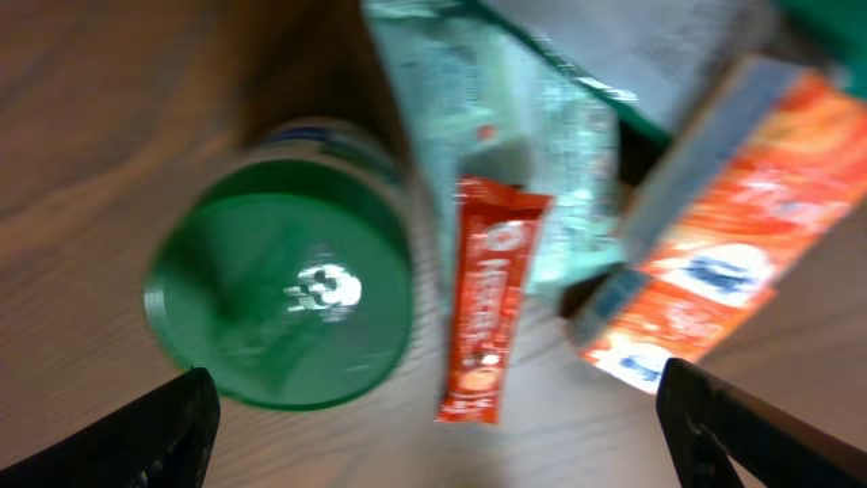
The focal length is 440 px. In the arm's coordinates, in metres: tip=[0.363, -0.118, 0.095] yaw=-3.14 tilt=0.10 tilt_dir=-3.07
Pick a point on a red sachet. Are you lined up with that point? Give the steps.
Red sachet: at (501, 210)
Going straight down, the gripper lands at: (421, 339)
Offset right in the picture ≈ 0.032 m
Offset up in the picture ≈ 0.017 m
Picture right, in the arm's axes = (cos(yaw), sin(yaw)) = (cos(-3.14), sin(-3.14)) = (-1.000, -0.002)
Picture up, in the arm's axes = (-sin(yaw), cos(yaw)) = (0.002, -1.000)
Move = offset right · picture right + offset up · picture up = 0.032 · (-1.000, -0.002) + 0.017 · (0.002, -1.000) = (-0.032, -0.017) m
New position = tip + move = (0.363, -0.118) + (-0.032, -0.017) = (0.331, -0.135) m
Distance to move = √((-0.032)² + (-0.017)²) = 0.036 m
Lined up (within 0.02 m)? 0.036 ≥ 0.02, so no
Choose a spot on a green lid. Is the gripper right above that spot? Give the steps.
Green lid: at (278, 289)
Going straight down, the gripper lands at: (421, 339)
Offset right in the picture ≈ -0.035 m
Offset up in the picture ≈ 0.016 m
Picture right, in the arm's axes = (cos(yaw), sin(yaw)) = (cos(-3.14), sin(-3.14)) = (-1.000, -0.002)
Picture up, in the arm's axes = (-sin(yaw), cos(yaw)) = (0.002, -1.000)
Move = offset right · picture right + offset up · picture up = -0.035 · (-1.000, -0.002) + 0.016 · (0.002, -1.000) = (0.035, -0.016) m
New position = tip + move = (0.363, -0.118) + (0.035, -0.016) = (0.398, -0.134) m
Distance to move = √(0.035² + (-0.016)²) = 0.038 m
Lined up (within 0.02 m)? 0.038 ≥ 0.02, so no
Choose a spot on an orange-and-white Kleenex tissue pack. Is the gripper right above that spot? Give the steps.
Orange-and-white Kleenex tissue pack: at (756, 182)
Going straight down, the gripper lands at: (421, 339)
Offset right in the picture ≈ 0.115 m
Offset up in the picture ≈ 0.030 m
Picture right, in the arm's axes = (cos(yaw), sin(yaw)) = (cos(-3.14), sin(-3.14)) = (-1.000, -0.002)
Picture up, in the arm's axes = (-sin(yaw), cos(yaw)) = (0.002, -1.000)
Move = offset right · picture right + offset up · picture up = 0.115 · (-1.000, -0.002) + 0.030 · (0.002, -1.000) = (-0.115, -0.030) m
New position = tip + move = (0.363, -0.118) + (-0.115, -0.030) = (0.248, -0.148) m
Distance to move = √((-0.115)² + (-0.030)²) = 0.119 m
Lined up (within 0.02 m)? 0.119 ≥ 0.02, so no
